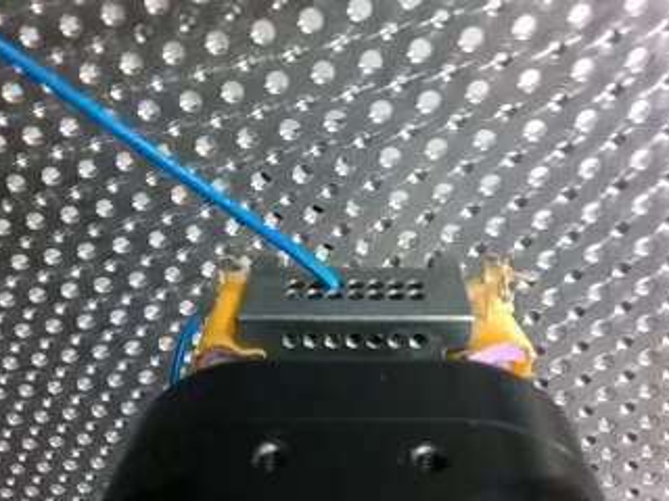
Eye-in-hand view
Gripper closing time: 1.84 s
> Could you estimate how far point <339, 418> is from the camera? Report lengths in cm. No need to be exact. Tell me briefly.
Roughly 8 cm.
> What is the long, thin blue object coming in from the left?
It looks like a thin blue rod or wire.
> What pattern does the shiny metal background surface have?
Rows of round dots
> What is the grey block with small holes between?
The grey block is between two worn orange-yellow pieces.
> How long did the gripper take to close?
1.84 s
